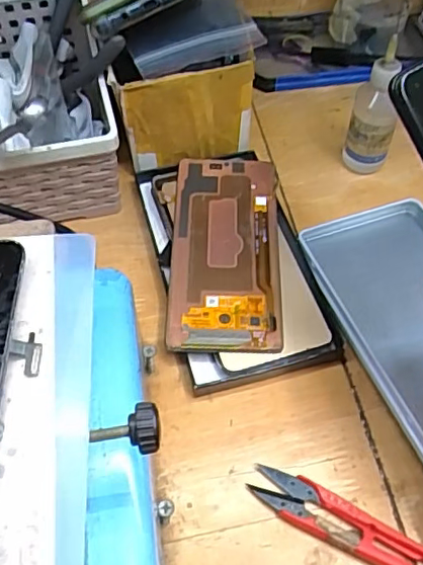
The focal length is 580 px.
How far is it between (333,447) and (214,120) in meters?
0.236

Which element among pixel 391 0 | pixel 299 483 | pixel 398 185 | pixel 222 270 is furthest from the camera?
pixel 391 0

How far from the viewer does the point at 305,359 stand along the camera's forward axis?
0.357 m

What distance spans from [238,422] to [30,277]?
0.523 feet

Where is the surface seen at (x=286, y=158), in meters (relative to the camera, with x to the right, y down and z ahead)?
(0.060, -0.099, 0.461)

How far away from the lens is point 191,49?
0.384 meters

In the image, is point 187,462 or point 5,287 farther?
point 187,462

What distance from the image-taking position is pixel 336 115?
482mm

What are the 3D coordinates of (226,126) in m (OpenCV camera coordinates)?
(0.011, -0.115, 0.424)

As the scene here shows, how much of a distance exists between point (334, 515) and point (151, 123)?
0.271 m

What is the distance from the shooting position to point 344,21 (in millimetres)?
492

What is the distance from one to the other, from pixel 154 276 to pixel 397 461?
19.0 centimetres

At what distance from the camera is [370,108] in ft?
1.320

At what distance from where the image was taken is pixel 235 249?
15.36 inches

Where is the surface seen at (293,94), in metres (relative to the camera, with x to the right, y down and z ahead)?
(0.072, -0.164, 0.501)

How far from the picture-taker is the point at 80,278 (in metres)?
0.238

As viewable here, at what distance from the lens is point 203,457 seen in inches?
13.18

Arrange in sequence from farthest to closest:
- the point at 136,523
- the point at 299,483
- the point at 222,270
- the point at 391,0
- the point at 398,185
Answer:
the point at 391,0 > the point at 398,185 > the point at 222,270 > the point at 299,483 > the point at 136,523

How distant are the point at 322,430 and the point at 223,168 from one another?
0.199 meters

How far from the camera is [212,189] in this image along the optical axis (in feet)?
1.389

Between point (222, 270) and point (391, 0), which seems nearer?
point (222, 270)

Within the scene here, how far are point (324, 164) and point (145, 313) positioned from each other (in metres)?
0.187

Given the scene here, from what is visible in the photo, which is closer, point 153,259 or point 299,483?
point 299,483
